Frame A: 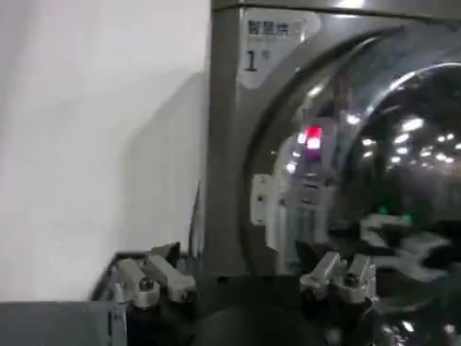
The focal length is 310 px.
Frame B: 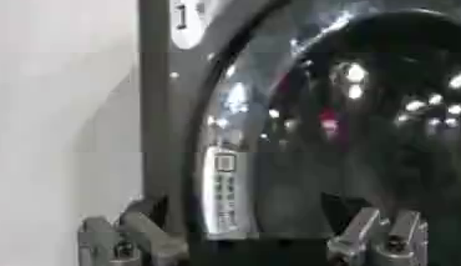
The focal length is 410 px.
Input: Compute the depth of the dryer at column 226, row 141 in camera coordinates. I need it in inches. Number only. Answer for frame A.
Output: 20.1
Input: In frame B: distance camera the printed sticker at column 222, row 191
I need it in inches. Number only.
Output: 20.1
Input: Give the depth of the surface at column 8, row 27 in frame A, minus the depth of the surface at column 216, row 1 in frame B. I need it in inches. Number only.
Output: 25.4
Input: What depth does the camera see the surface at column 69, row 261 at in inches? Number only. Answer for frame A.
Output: 49.7
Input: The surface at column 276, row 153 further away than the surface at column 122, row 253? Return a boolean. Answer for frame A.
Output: false
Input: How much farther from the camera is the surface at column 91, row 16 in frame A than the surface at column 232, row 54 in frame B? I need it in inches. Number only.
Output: 26.4
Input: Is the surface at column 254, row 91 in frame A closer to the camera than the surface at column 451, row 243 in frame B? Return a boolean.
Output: true
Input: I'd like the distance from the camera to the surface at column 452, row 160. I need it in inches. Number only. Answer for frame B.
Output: 23.8
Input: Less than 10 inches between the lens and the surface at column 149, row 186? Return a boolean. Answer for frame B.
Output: false
